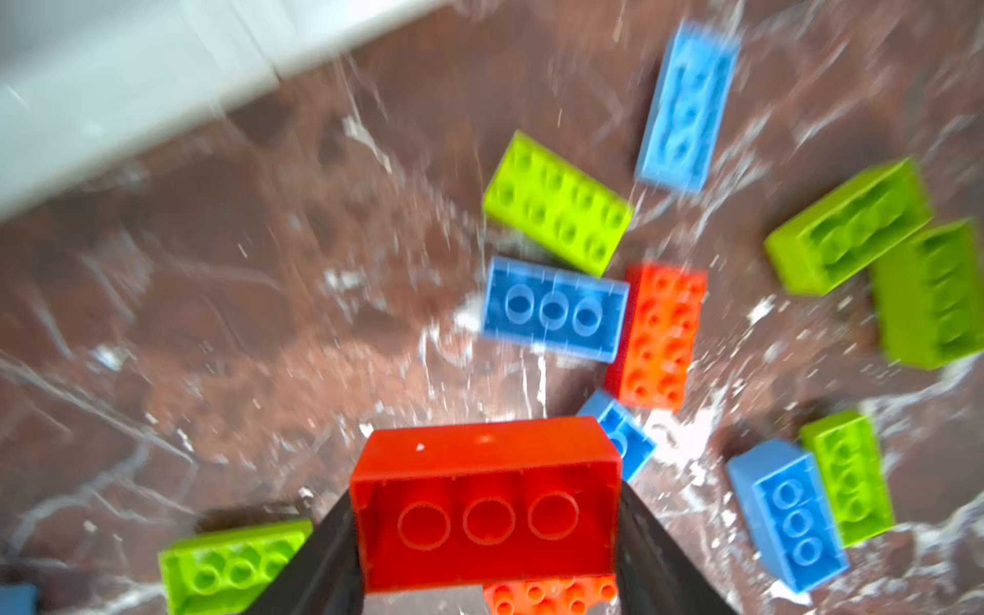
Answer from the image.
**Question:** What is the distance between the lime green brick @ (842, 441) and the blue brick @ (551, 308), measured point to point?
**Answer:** 177 mm

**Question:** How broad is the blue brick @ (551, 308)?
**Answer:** 34 mm

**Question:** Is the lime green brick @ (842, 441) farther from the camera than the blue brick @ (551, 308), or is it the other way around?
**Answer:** the lime green brick

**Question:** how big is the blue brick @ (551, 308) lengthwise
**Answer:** 64 mm

